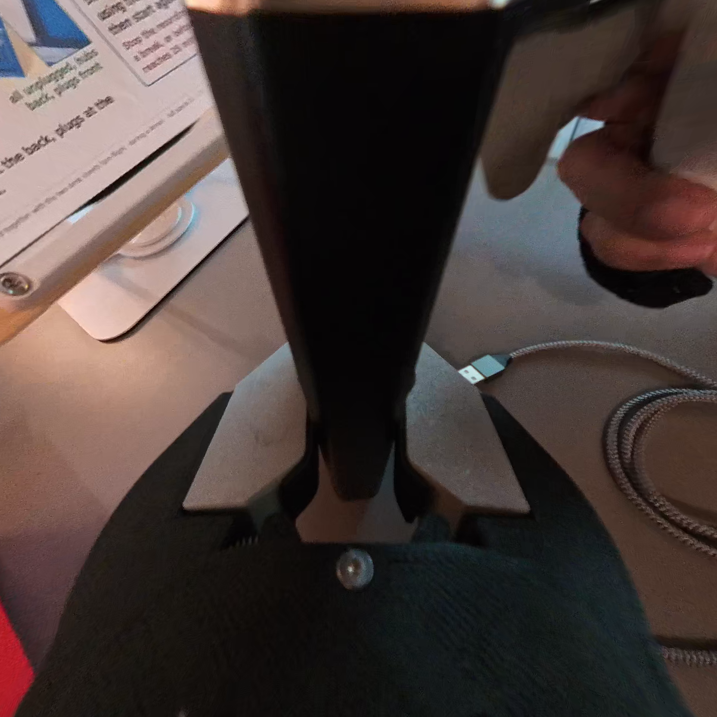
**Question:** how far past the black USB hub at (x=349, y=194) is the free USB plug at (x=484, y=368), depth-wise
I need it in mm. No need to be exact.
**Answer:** The free USB plug at (x=484, y=368) sits 126 mm further back.

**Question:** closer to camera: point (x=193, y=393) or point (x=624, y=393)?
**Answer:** It's point (x=624, y=393).

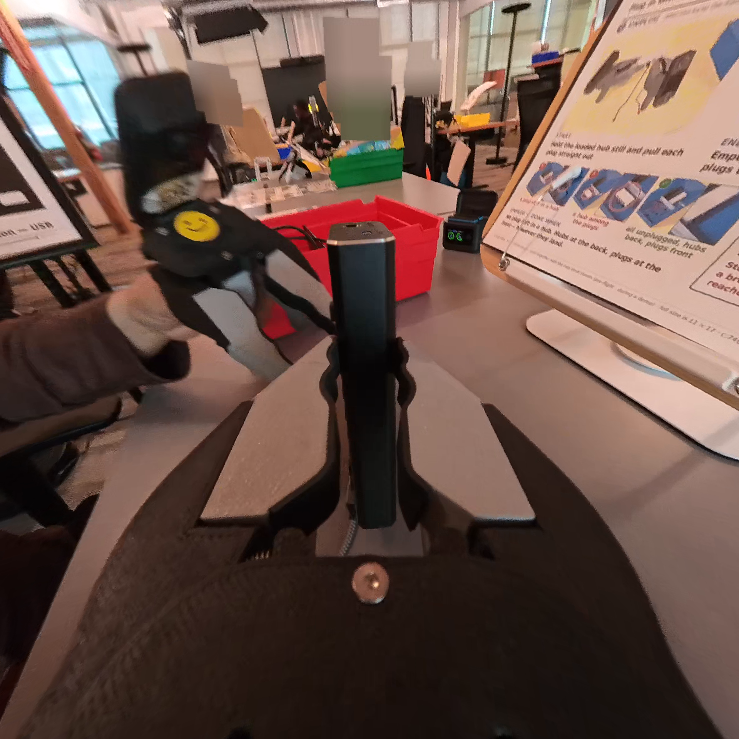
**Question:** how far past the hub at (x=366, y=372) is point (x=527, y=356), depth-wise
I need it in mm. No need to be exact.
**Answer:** Point (x=527, y=356) sits 199 mm further back.

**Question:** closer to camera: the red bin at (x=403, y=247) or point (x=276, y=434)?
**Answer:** It's point (x=276, y=434).

